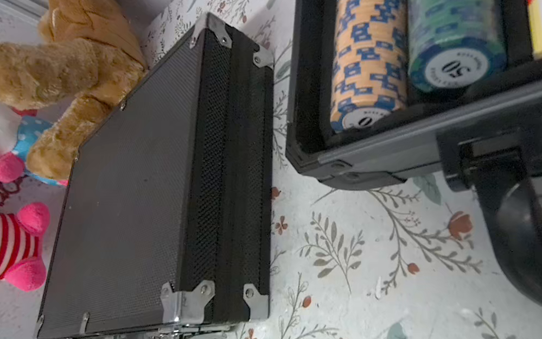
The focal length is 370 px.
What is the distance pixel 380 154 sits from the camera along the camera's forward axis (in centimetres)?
15.1

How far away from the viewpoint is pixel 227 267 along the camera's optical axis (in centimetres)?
23.7

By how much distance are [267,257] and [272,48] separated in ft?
0.564

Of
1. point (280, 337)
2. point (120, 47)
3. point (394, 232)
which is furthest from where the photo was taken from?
point (120, 47)

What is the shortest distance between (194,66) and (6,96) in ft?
0.830

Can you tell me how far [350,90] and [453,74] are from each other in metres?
0.047

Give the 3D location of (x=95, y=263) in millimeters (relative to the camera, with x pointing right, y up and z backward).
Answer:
(-144, -75, -336)

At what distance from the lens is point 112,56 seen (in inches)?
20.11

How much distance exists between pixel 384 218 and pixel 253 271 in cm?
10.0

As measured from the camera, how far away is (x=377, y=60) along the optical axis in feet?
0.551

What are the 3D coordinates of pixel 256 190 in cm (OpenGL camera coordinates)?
(-0.8, -1.5, -26.8)

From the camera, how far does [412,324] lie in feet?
0.530

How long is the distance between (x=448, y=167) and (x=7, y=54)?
1.437 feet

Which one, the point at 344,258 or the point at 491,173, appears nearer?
the point at 491,173

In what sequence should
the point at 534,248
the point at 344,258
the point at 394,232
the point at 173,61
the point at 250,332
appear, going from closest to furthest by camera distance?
the point at 534,248 → the point at 394,232 → the point at 344,258 → the point at 250,332 → the point at 173,61

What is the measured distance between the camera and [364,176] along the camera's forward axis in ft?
0.575

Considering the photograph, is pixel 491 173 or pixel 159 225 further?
pixel 159 225

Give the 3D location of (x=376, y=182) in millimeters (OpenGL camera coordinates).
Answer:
(55, -6, -180)

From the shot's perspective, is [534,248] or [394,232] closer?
[534,248]

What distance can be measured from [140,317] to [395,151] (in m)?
0.189

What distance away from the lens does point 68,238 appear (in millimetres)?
420

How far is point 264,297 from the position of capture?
244 millimetres

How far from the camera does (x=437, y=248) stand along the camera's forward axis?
0.162 m
